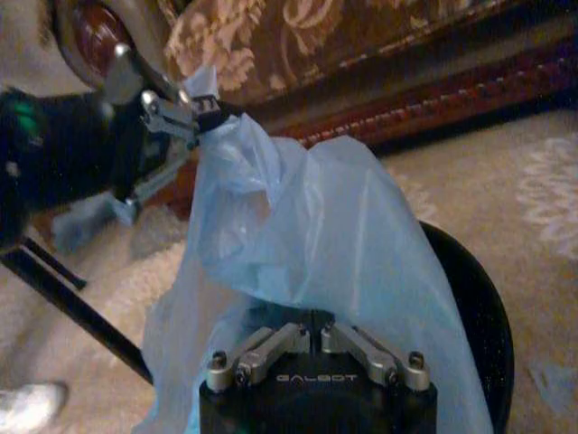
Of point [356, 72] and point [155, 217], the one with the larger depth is point [155, 217].
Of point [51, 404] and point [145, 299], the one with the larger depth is point [145, 299].
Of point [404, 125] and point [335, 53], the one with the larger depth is point [404, 125].
